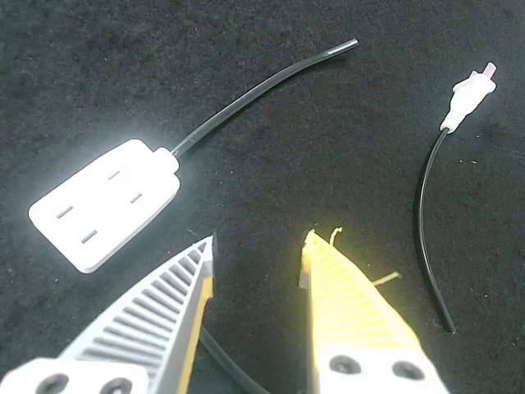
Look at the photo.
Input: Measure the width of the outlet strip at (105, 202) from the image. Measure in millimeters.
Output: 29 millimeters
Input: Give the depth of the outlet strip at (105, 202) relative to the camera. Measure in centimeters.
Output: 13.0 centimeters
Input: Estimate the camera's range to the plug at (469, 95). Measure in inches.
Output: 9.4 inches
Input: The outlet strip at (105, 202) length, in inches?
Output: 2.1 inches
